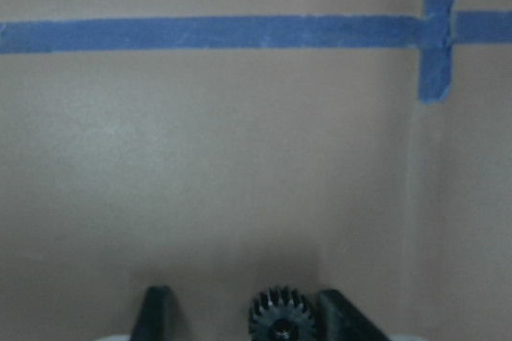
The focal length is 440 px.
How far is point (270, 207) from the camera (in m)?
0.14
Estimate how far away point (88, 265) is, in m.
0.15
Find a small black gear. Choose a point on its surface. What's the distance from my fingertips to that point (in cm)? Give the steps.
Where the fingertips would meet: pixel (244, 307), depth ≈ 16.0 cm
Small black gear: pixel (282, 318), depth ≈ 14.2 cm
Forward = object depth - fingertip depth = 14.2 - 16.0 = -1.8 cm
Right of the fingertips ≈ 1.1 cm
Down from the fingertips ≈ -0.3 cm
Total distance = √(forward² + right² + down²) = √((-1.8)² + 1.1² + (-0.3)²) = 2.1 cm
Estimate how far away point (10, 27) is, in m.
0.14
